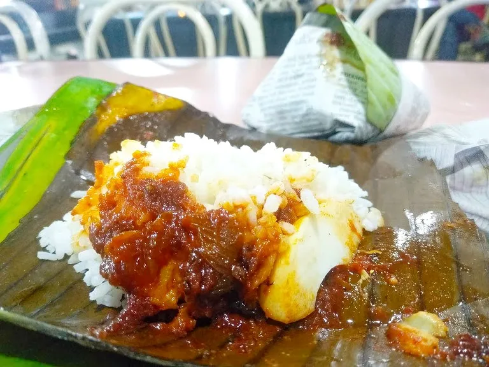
width of the wrapped nasi lemak packet at 335,87? A rough figure will do. Reply in plain English. Answer: Somewhere near 0.11 m.
